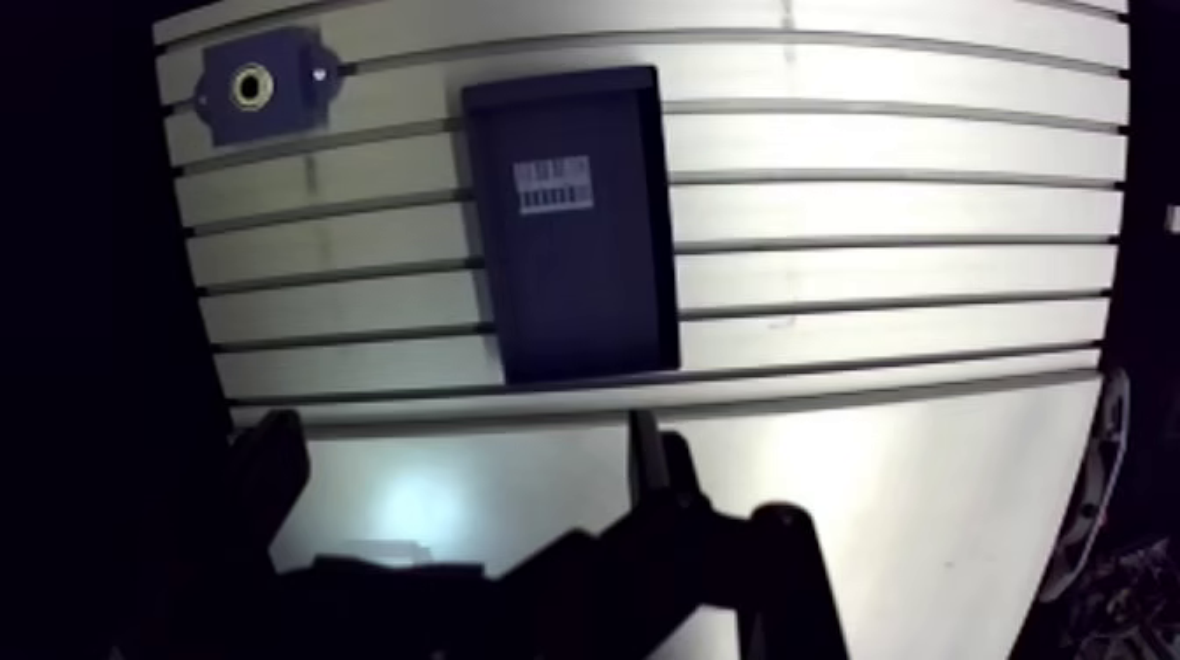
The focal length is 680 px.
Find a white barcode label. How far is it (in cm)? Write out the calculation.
Pixel: (555, 186)
Edges: (517, 190), (590, 181)
Apparent span = sqrt((590 - 517)**2 + (190 - 181)**2) = 74 px
True span ~ 5.0 cm
Distance from the camera = focal length * true span / apparent span = 680 * 5.0 / 74 = 45.9 cm
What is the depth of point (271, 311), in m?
0.489
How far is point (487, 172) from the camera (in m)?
0.444
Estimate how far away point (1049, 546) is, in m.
0.566
